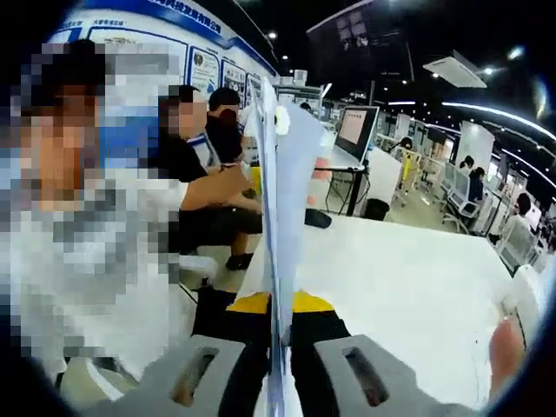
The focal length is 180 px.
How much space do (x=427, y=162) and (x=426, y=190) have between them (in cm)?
71.9

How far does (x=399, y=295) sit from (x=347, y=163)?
0.512m

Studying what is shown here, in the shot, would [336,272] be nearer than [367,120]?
Yes

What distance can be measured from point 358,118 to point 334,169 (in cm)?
28.4

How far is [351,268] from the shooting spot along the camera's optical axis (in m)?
0.401

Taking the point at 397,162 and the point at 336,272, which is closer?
the point at 336,272

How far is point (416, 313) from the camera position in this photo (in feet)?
0.875

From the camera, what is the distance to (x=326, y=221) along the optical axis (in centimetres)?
54.6

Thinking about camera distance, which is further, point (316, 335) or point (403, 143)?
point (403, 143)

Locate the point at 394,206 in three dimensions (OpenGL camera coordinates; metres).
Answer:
(1.829, 0.072, -2.460)

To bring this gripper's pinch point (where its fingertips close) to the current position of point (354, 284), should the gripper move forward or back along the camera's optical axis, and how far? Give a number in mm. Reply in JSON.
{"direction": "forward", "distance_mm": 228}

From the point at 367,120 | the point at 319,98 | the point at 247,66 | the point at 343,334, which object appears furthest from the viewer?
the point at 319,98

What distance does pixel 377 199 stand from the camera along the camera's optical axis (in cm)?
187.0

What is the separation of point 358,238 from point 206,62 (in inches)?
96.46

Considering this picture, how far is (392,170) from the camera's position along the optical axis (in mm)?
1716

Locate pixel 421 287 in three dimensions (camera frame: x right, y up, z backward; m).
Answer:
(0.365, -0.194, -0.328)

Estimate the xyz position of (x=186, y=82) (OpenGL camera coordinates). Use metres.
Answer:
(-0.975, 1.364, -1.390)

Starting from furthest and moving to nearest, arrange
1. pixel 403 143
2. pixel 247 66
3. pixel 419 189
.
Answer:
1. pixel 419 189
2. pixel 247 66
3. pixel 403 143

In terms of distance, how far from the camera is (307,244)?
469mm

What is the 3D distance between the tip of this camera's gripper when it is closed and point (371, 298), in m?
0.298

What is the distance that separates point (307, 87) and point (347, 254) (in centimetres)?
465.3

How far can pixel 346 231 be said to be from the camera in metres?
0.531

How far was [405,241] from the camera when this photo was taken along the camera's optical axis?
0.491 m

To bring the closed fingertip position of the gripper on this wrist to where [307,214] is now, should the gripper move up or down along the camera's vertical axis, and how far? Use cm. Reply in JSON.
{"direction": "up", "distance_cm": 4.5}

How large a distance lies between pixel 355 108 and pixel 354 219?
0.519 metres

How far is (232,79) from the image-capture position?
2283 millimetres

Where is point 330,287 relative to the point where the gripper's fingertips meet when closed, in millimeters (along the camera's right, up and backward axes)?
(98, -106, -224)
